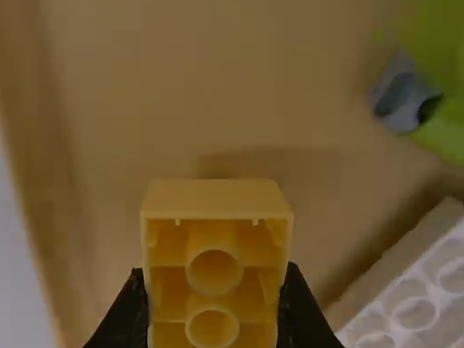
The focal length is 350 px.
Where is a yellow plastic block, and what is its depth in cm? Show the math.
Pixel: (212, 199)
Opposite edges: (144, 276), (284, 276)
Span in the image = 284 - 144 = 140 px
Actual span ~ 3.2 cm
Distance = focal length * actual span / span in the image = 350 * 3.2 / 140 = 8.0 cm
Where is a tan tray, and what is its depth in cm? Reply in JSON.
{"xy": [157, 61], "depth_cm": 9.6}
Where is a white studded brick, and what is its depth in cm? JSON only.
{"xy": [409, 309], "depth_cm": 10.6}
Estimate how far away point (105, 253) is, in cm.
11.6
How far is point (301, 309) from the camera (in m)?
0.070
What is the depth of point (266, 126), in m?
0.101
